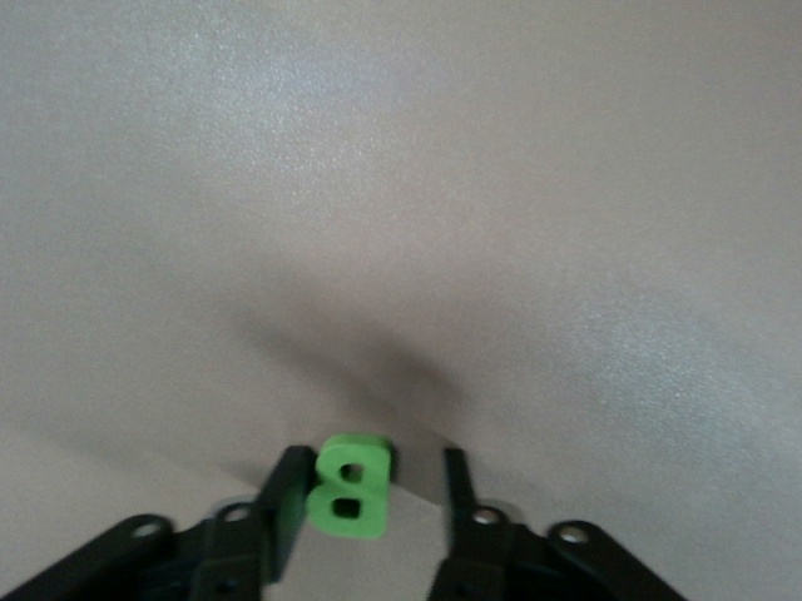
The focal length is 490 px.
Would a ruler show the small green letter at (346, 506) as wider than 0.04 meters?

no

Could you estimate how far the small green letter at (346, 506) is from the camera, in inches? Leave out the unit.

6.0

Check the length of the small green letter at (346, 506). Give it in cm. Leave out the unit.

3.2

